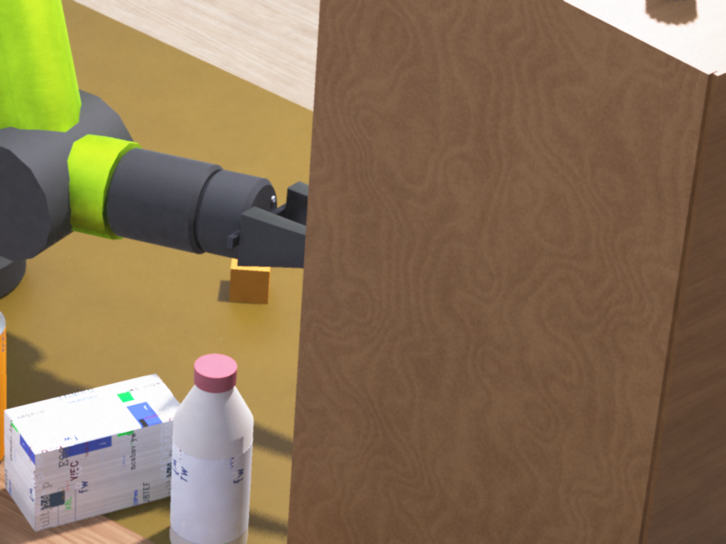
Compare the depth of the bottle located at (211, 458) and the block located at (249, 283); which is closer to the camera?
the bottle
As seen in the photo, which lies farther from the camera: point (470, 80) or the box located at (90, 452)?
the box located at (90, 452)
Next, the distance between the box located at (90, 452) and the bottle located at (211, 458). (Unit: cm)
10 cm
From where the camera is, is point (462, 363) the more distant one compared to point (46, 504)?
no
In this image, is point (480, 491) over 80 cm away from the camera?
yes
Tell me how far it is between point (42, 399) and the block located at (249, 283). (Unit: cm)
22 cm
